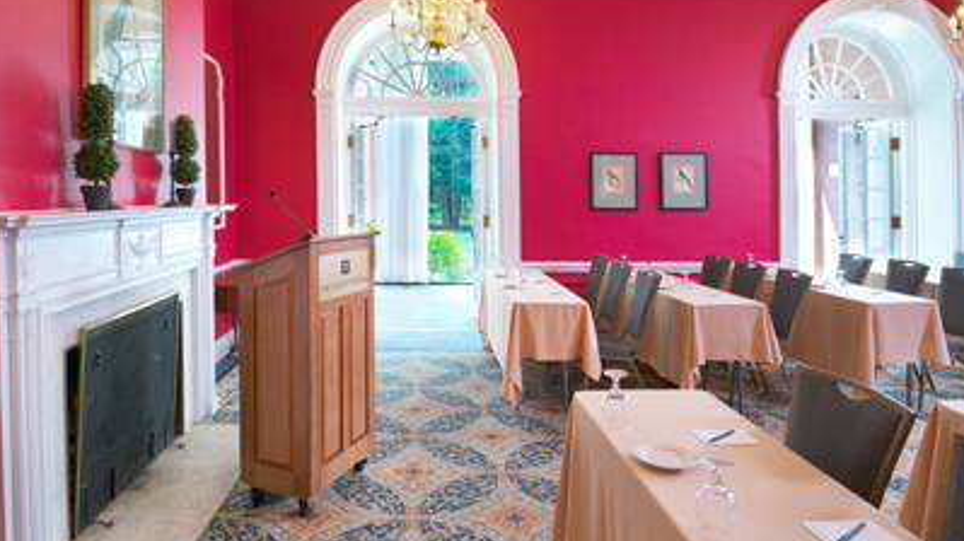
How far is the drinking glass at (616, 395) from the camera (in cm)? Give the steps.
Opposite edges: (615, 368), (615, 428)
Actual size ≈ 20.4 cm
Size in pixels = 428 − 368 = 60 px
Focal length ≈ 590 px
Distance = focal length × actual size ÷ size in pixels = 590 × 20.4 ÷ 60 = 200.6 cm
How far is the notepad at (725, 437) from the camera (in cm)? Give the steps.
Opposite edges: (696, 438), (755, 437)
Actual size ≈ 18.9 cm
Size in pixels = √((755 − 696)² + (438 − 437)²) = 59 px
Distance = focal length × actual size ÷ size in pixels = 590 × 18.9 ÷ 59 = 189.0 cm
